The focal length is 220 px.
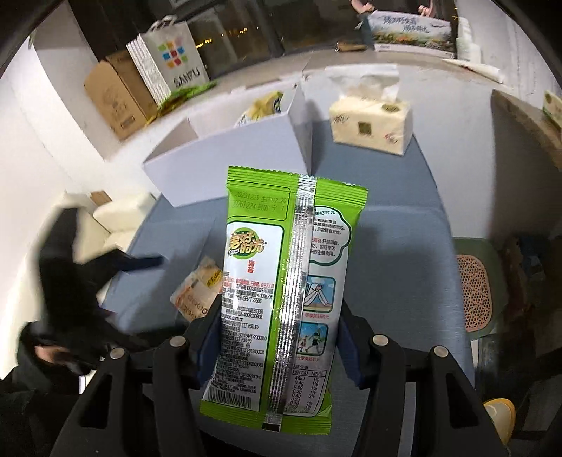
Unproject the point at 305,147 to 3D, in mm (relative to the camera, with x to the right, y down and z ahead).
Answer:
(42, -144, 301)

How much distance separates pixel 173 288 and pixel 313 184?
10.27 inches

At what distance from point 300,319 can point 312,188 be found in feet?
0.212

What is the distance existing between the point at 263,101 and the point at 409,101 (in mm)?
328

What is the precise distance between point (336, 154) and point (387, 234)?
18.1cm

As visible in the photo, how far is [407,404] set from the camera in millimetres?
125

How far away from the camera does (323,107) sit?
16.28 inches

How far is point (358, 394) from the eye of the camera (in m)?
0.147

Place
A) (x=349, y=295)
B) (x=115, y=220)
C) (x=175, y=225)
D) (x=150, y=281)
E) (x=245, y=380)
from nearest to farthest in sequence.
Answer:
(x=245, y=380)
(x=349, y=295)
(x=150, y=281)
(x=175, y=225)
(x=115, y=220)

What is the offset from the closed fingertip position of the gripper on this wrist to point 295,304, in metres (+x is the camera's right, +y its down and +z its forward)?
(0.008, -0.008, -0.031)

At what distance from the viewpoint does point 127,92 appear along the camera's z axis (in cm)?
53.4

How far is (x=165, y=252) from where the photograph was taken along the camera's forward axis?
0.335 metres

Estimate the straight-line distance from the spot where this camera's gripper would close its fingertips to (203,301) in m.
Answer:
0.135

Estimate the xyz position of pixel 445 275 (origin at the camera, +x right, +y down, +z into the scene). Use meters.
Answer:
(0.178, 0.034, 0.176)

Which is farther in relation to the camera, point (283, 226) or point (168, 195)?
point (168, 195)

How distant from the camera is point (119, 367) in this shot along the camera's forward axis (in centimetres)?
5.6

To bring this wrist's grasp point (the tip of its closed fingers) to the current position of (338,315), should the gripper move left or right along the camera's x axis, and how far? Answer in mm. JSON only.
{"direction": "right", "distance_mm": 28}

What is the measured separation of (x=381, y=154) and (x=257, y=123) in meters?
0.207

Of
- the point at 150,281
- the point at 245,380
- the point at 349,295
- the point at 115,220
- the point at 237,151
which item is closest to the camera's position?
the point at 245,380

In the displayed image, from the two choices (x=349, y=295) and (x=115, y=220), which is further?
(x=115, y=220)

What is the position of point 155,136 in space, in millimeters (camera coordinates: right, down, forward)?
(-398, -349, 564)

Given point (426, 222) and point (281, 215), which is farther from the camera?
point (426, 222)

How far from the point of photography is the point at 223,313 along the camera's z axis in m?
0.099

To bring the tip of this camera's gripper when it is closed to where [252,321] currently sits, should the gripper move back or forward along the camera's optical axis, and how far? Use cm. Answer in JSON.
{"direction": "back", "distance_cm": 3.1}

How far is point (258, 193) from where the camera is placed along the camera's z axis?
0.349 ft

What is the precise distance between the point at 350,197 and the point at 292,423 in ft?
0.413

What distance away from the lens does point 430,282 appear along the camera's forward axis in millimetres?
180
